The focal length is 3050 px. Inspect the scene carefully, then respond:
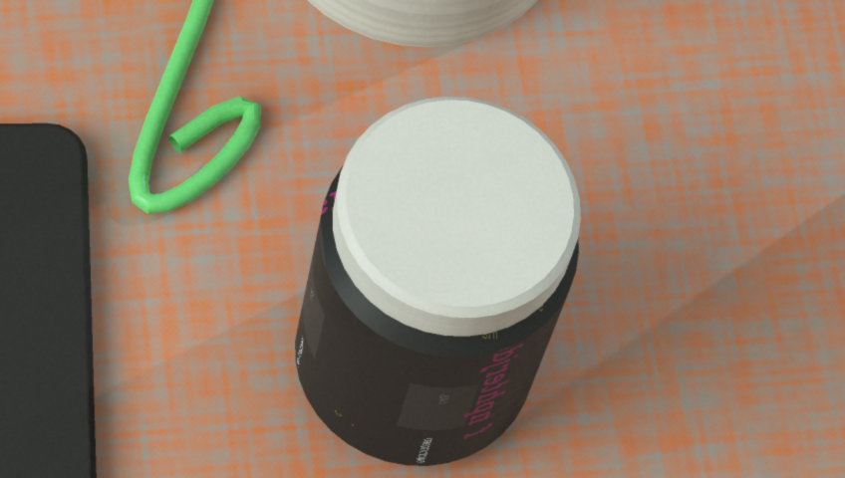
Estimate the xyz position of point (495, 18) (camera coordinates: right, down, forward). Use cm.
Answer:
(2.1, -6.2, 86.3)

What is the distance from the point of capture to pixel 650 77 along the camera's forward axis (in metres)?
0.871

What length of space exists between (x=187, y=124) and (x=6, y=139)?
5.0 centimetres

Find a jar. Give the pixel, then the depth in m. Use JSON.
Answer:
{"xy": [436, 280], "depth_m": 0.725}

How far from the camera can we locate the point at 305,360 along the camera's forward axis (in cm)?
79.7

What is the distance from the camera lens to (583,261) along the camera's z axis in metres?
0.843

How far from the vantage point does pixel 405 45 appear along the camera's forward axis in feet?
2.840

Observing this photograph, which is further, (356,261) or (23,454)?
(23,454)

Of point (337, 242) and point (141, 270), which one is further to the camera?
point (141, 270)

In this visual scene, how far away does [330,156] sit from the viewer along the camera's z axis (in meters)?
0.848

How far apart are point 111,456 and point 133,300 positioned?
0.149 ft

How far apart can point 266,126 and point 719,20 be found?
0.137m

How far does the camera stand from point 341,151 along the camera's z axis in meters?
0.849

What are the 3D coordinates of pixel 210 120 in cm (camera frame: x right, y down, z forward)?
(-5.8, -3.3, 84.2)

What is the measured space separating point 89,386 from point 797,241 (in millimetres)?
203

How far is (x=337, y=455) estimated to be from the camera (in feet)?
2.658

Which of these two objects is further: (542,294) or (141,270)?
(141,270)

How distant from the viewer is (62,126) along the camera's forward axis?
32.83 inches
